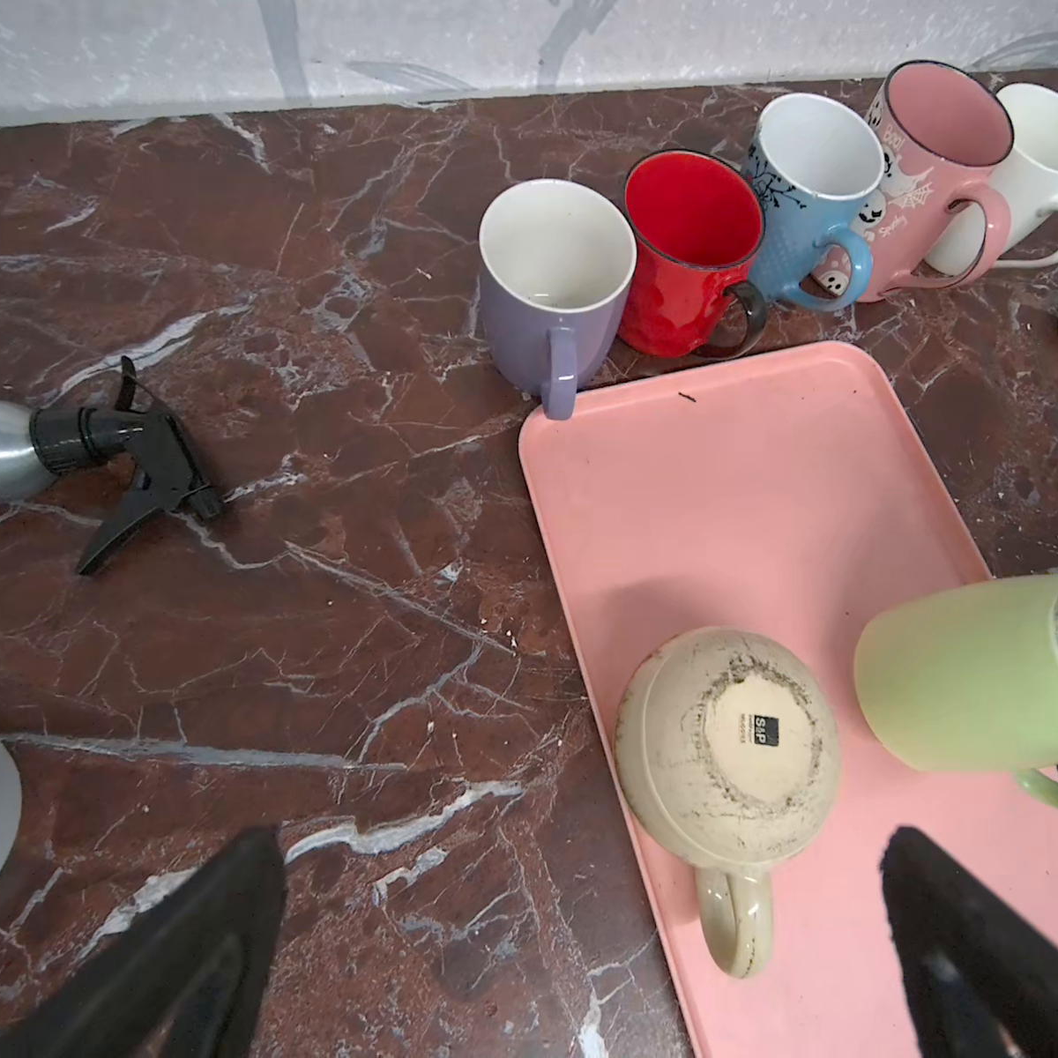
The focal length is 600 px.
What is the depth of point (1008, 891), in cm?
32.3
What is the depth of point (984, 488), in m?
0.42
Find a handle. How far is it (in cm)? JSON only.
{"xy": [737, 912], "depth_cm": 24.6}
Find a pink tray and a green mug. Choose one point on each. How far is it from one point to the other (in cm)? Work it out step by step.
Pink tray: at (755, 504), depth ≈ 38.3 cm
Green mug: at (1002, 681), depth ≈ 25.5 cm
Gap across the image ≈ 10.3 cm
Depth gap = 38.3 − 25.5 = 12.8 cm
Straight-line distance = √(gap across the image² + depth gap²) = √(10.3² + 12.8²) = 16.4 cm
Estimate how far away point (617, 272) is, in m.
0.35
